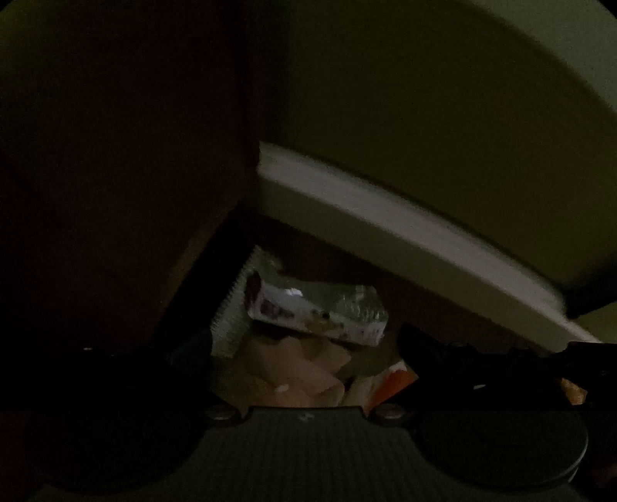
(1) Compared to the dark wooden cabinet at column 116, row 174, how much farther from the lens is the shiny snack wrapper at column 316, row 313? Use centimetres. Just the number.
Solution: 16.3
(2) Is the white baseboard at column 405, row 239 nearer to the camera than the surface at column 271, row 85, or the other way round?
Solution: surface at column 271, row 85
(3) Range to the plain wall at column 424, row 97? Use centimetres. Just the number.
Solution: 20.0
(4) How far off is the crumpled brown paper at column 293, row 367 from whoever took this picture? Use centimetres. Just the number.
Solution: 28.1
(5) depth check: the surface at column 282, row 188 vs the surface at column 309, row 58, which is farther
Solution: surface at column 282, row 188
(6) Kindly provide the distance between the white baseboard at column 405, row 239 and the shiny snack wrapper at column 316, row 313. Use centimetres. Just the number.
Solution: 13.3
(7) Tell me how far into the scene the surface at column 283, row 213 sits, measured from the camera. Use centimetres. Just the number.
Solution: 37.2
